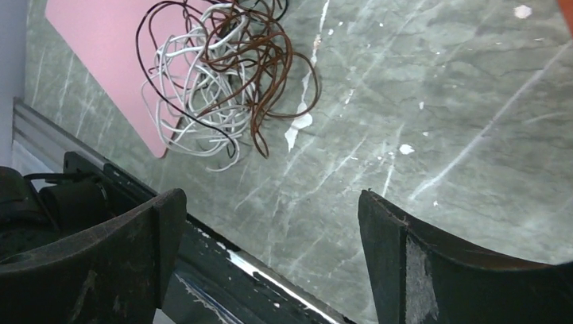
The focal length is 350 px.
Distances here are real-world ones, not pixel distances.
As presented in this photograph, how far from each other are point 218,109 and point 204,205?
3.86 inches

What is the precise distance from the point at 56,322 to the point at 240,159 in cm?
23.7

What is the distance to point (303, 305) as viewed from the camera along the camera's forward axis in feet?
0.913

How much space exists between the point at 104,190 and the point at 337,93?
1.003 ft

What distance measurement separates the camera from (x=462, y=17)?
0.639 ft

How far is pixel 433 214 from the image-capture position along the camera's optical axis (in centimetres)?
21.5

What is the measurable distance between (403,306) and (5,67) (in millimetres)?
663

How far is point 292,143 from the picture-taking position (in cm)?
26.8

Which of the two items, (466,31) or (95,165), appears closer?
(466,31)

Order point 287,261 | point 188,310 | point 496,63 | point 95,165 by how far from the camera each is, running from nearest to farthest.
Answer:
point 496,63, point 287,261, point 188,310, point 95,165

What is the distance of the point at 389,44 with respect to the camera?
0.719 feet

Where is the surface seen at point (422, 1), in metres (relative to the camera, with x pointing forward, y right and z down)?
(0.205, 0.082, -0.096)

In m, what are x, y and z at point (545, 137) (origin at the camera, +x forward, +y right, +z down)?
(0.180, 0.136, -0.013)

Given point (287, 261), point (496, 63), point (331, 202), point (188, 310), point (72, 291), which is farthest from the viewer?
point (188, 310)

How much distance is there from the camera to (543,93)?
0.178 m

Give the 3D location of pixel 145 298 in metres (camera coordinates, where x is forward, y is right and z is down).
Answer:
(0.106, -0.043, 0.042)

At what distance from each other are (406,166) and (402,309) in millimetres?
141

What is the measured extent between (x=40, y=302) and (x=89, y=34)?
440 mm

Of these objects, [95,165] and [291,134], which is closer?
[291,134]

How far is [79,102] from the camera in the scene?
44.7 centimetres

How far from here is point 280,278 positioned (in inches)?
11.45

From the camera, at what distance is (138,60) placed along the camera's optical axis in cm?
36.4

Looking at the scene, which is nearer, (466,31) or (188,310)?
(466,31)
